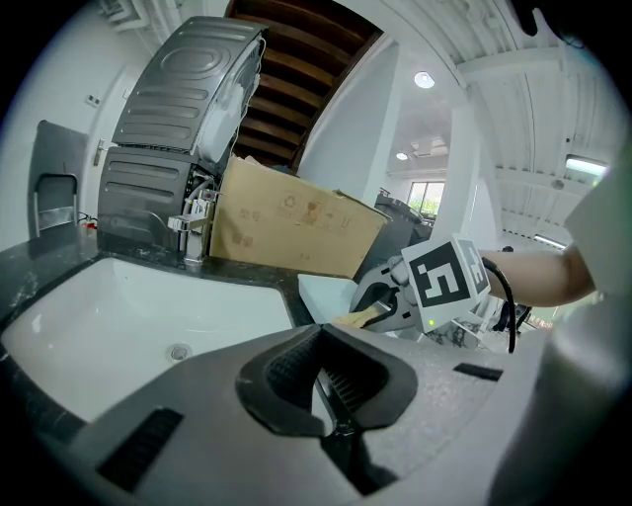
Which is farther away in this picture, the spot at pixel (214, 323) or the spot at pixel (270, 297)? The spot at pixel (270, 297).
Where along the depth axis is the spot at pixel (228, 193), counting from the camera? 0.342 m.
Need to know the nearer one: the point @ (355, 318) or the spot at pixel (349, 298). The point @ (355, 318).
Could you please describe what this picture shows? A wide-angle view from a gripper shows a white sink in a dark countertop, a cardboard box, grey metal appliance-like panels, and a person's arm beside another gripper device bearing a black-and-white marker.
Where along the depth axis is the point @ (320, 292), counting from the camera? 0.361 m.
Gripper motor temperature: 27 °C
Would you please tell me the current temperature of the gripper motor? 27 °C
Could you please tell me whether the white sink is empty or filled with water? It looks empty.
